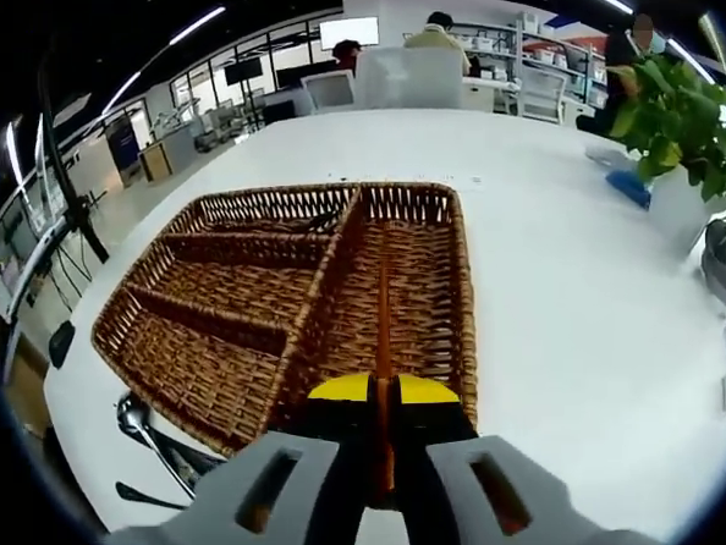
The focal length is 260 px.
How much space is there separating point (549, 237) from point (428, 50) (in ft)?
3.257

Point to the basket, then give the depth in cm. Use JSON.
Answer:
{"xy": [257, 304], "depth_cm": 21.9}

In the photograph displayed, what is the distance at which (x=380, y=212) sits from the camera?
0.896 feet

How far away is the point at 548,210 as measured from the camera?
282mm

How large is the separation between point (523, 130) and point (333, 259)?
2.352 feet

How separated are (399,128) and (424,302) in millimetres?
531

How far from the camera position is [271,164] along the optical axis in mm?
487

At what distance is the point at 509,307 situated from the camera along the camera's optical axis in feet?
0.642

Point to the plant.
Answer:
(683, 121)

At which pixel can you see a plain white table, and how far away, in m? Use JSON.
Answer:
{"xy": [561, 341], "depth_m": 0.162}

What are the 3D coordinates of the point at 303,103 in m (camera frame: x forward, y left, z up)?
(3.563, 1.041, 2.806)

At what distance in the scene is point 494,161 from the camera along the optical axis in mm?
393

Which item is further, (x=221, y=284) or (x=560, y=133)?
(x=560, y=133)

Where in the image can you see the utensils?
(158, 445)

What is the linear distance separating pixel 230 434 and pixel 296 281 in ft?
0.476

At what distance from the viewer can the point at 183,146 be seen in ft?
11.801

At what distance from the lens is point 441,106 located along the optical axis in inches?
33.03

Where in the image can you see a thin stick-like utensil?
(383, 341)

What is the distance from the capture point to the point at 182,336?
0.201 metres

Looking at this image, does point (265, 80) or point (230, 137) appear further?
point (230, 137)

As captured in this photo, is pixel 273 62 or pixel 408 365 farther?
pixel 273 62

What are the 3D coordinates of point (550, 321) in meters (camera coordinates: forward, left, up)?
(0.178, -0.161, -0.046)
